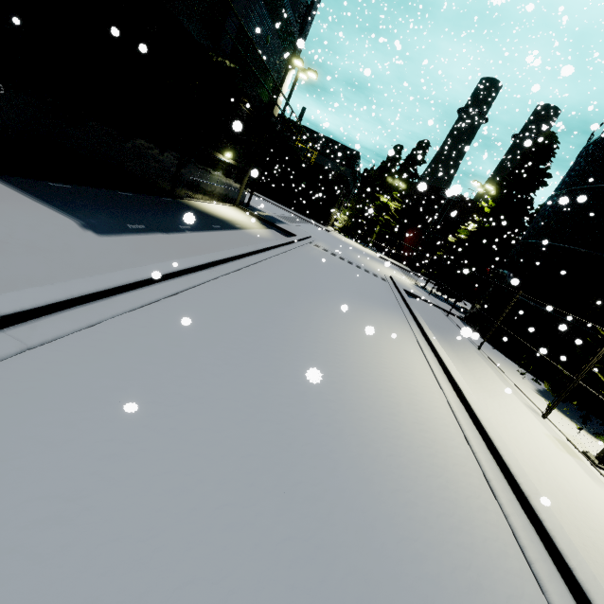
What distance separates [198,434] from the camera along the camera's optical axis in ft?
11.2

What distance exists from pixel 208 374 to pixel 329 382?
92.3 inches

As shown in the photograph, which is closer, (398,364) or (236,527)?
(236,527)

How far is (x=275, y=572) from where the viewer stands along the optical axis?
8.33ft

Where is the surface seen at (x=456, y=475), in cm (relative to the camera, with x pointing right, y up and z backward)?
(248, -278, -485)

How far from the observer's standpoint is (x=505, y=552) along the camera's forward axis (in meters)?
3.84

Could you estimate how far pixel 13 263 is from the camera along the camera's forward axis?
503 centimetres

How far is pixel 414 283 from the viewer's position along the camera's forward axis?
1153 inches

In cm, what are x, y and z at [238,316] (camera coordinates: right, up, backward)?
(-137, -31, -647)

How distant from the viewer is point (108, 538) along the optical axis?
2.26 m

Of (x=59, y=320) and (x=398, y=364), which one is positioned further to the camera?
(x=398, y=364)

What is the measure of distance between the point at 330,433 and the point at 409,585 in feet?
5.93

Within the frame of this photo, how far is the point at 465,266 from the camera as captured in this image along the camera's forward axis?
939 inches

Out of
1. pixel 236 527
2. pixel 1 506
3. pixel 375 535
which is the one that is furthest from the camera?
pixel 375 535

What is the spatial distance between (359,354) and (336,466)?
12.8ft

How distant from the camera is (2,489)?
7.33 ft

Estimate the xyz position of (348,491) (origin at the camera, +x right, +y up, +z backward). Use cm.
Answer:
(56, -227, -362)

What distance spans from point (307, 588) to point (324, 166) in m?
45.9

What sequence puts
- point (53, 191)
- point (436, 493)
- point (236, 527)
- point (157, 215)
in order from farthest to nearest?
point (157, 215) > point (53, 191) > point (436, 493) > point (236, 527)

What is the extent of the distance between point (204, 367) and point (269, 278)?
5.80m

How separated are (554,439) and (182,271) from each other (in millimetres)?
10382

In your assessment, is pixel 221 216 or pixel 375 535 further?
pixel 221 216

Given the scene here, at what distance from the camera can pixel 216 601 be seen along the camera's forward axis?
2.20 metres
